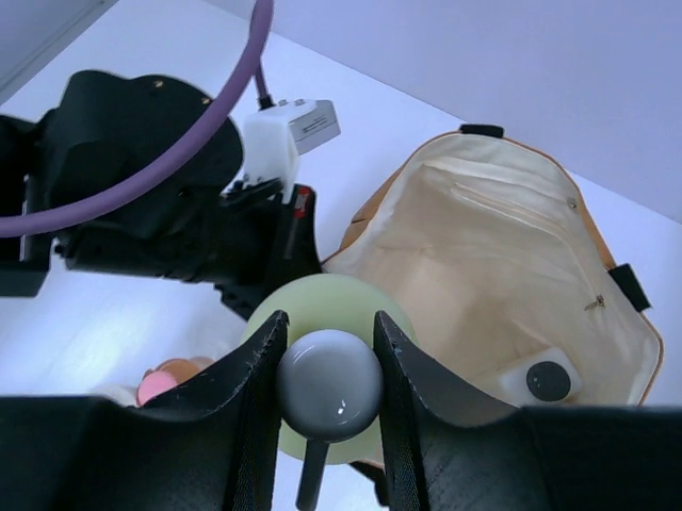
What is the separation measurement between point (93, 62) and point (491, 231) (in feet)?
2.342

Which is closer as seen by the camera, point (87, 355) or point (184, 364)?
point (184, 364)

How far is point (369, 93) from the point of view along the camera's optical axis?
713 millimetres

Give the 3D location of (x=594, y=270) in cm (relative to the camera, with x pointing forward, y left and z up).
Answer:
(32.5, -19.9, -0.9)

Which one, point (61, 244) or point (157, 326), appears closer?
point (61, 244)

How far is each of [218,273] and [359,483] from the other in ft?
1.193

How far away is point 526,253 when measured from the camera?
421mm

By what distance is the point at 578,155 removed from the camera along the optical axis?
64.3cm

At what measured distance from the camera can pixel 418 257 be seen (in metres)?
0.592

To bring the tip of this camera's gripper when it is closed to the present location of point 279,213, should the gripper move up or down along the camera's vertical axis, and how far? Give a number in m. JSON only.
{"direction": "up", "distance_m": 0.050}

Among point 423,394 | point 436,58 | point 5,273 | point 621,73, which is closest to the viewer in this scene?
point 423,394

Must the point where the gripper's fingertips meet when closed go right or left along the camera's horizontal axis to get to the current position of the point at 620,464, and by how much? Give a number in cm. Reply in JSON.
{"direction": "right", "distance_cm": 2.5}

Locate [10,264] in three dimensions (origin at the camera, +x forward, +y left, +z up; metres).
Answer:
(0.180, 0.144, -0.002)

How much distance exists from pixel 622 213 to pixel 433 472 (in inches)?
29.20

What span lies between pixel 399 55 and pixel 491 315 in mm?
425

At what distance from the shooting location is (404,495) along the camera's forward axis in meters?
0.082

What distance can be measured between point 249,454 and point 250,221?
8.00 inches

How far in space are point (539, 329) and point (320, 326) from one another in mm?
388

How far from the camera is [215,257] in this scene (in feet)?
0.831

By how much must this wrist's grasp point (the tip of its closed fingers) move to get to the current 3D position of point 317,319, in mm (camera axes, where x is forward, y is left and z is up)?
(8, 5, -3)

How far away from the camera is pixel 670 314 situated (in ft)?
1.954

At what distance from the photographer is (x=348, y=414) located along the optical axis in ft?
0.358

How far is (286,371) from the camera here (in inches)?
4.43

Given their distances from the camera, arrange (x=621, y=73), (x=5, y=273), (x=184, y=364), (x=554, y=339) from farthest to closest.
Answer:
(x=621, y=73), (x=554, y=339), (x=184, y=364), (x=5, y=273)

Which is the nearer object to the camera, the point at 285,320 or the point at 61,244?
the point at 285,320

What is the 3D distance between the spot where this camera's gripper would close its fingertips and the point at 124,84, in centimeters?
12.3

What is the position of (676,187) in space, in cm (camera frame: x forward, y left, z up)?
(60.1, -48.9, 10.4)
